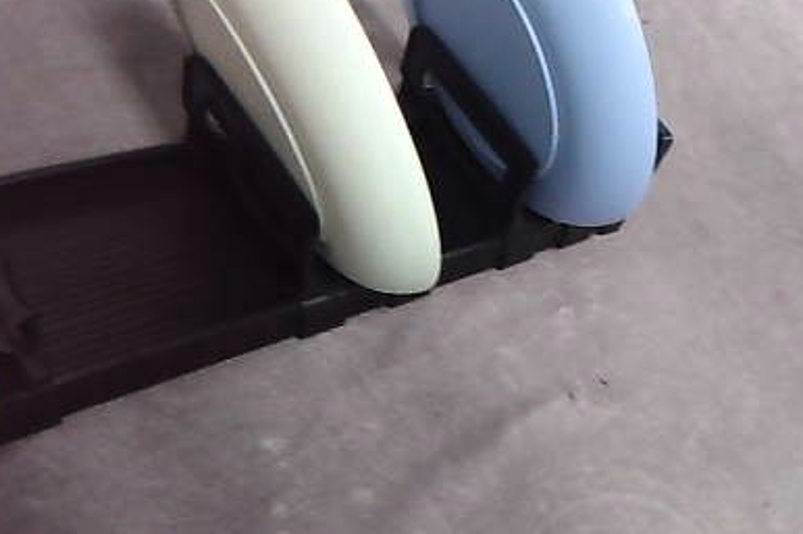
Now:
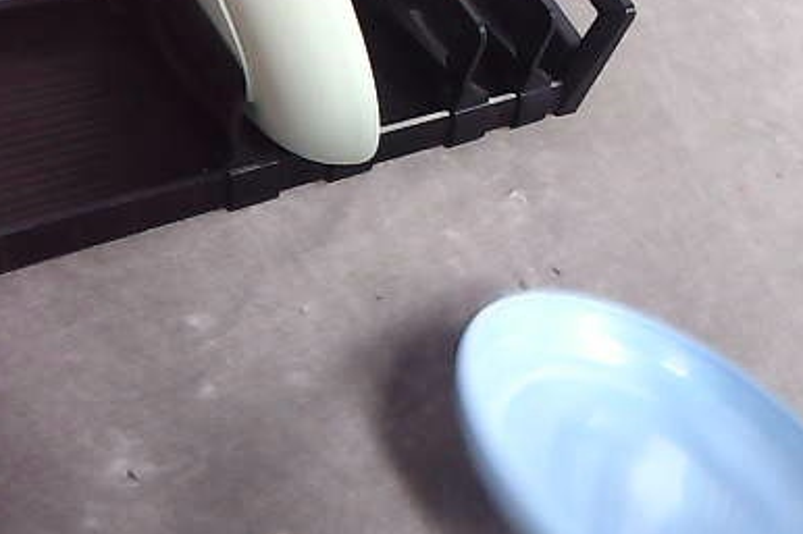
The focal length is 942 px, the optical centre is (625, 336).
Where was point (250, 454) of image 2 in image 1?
out of view
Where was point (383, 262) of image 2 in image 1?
[441, 381]
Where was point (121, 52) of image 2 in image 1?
[203, 198]
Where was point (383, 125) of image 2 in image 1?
[442, 254]
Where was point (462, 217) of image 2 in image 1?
[514, 334]
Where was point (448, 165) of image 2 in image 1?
[500, 285]
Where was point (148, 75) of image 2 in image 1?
[227, 217]
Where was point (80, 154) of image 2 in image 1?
[165, 293]
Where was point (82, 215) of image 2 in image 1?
[167, 349]
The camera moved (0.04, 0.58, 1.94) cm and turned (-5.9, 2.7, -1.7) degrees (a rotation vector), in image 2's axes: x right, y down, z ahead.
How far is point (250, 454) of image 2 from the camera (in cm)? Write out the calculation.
Same point in image 1: out of view, so can't triangulate
Depth by eye ≈ 36.6 cm
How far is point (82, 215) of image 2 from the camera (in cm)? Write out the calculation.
Same point in image 1: (167, 349)
Lens distortion: small
Corrected for the turn = (167, 349) rotated by (5.9, -2.7, 1.7) degrees = (110, 236)
Disparity in x = 110 − 82 = 28 px
Pixels from centre = 110 − 625 = -515 px
Depth = (focal length × move right − pixels from centre × move ahead) / disparity = (942 × 0.04 − (-515) × 1.94) / 28 = (37.68 − (-999.1)) / 28 = 1036.78 / 28 = 37.0 cm
